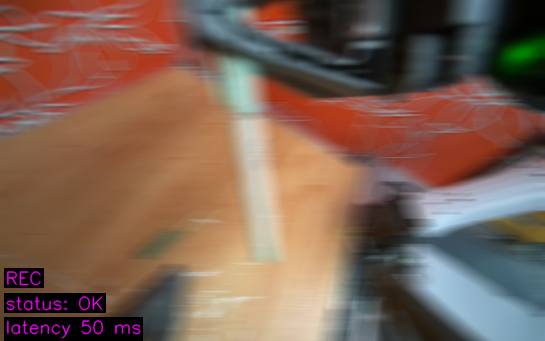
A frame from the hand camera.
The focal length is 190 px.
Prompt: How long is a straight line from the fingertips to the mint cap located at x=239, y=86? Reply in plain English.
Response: 8.5 cm.

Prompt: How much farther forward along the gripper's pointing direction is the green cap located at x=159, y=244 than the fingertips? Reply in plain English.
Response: 17.6 cm.

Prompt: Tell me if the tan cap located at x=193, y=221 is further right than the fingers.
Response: No

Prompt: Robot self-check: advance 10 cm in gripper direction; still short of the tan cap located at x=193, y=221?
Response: Yes

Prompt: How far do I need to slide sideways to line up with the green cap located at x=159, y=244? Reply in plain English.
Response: 20.3 cm to the left, approximately.

